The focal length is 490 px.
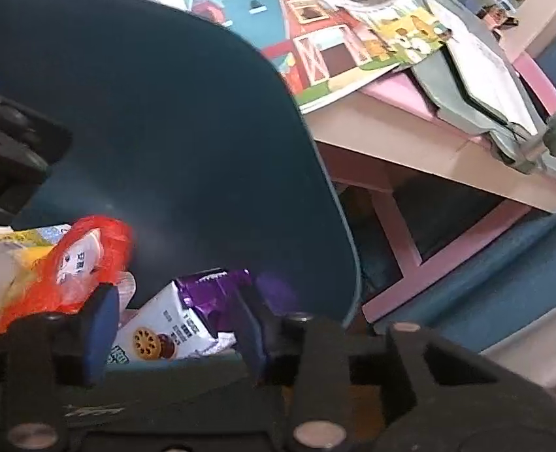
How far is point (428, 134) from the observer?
0.554 metres

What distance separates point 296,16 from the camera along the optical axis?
14.08 inches

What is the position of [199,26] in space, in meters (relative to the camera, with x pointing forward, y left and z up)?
(0.308, 0.050, 0.135)

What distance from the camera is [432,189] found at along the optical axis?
4.164ft

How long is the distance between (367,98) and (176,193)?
21.0 centimetres

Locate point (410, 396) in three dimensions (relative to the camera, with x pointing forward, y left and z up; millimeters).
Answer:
(75, -23, -28)

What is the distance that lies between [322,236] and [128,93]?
0.178m

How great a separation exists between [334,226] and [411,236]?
108.5cm

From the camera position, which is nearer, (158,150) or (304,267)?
(304,267)

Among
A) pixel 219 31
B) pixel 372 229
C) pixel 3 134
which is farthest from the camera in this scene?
pixel 372 229

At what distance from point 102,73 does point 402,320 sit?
44.75 inches

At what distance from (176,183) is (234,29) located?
13.3cm

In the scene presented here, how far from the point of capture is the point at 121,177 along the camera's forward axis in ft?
1.302

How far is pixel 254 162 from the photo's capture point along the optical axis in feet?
1.095

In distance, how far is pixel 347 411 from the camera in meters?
0.069

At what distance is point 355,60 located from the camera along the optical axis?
38.7 centimetres

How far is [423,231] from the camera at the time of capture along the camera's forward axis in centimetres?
127.6

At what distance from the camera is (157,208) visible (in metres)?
0.402

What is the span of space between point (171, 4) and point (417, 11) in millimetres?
364

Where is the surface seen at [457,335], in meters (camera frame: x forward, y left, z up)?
(1.162, -0.462, -0.279)

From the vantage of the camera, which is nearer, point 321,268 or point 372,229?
point 321,268

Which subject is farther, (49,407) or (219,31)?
(219,31)

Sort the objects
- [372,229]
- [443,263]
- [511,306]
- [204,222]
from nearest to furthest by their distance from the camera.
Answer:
[204,222] < [511,306] < [443,263] < [372,229]
